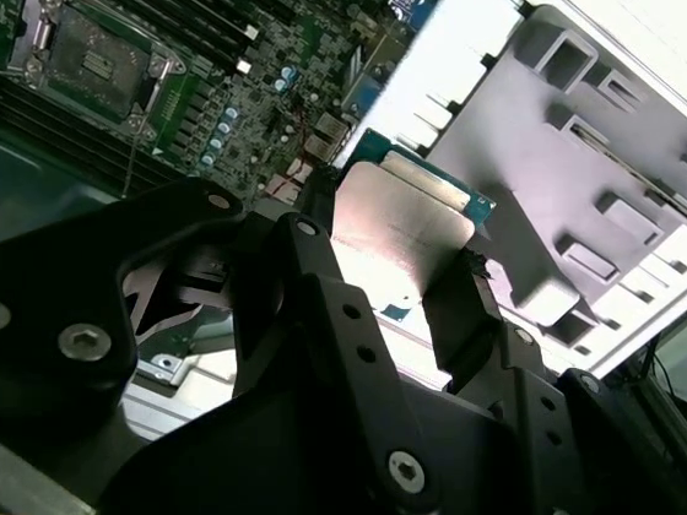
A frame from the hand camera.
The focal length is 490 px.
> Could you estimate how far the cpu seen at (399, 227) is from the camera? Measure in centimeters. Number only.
14.3
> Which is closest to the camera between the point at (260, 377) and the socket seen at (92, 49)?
point at (260, 377)
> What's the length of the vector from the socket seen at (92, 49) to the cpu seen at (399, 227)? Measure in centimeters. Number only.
29.3
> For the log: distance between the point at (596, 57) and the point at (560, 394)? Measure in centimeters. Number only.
28.2
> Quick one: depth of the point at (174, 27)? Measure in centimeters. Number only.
32.3
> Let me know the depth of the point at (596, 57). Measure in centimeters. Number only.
30.3
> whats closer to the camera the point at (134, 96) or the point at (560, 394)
point at (560, 394)
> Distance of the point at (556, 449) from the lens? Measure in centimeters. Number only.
7.9
